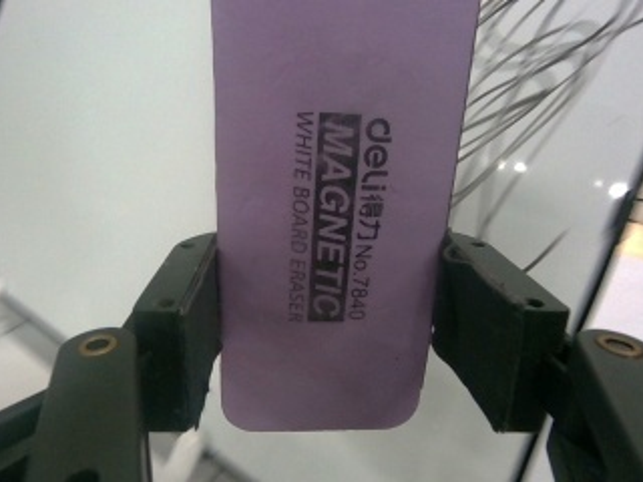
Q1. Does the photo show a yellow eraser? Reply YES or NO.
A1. NO

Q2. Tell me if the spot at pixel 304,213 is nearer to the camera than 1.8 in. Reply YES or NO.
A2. NO

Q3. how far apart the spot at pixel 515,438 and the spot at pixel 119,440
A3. 5.2 in

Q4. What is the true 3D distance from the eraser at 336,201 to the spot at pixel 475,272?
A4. 1.1 in

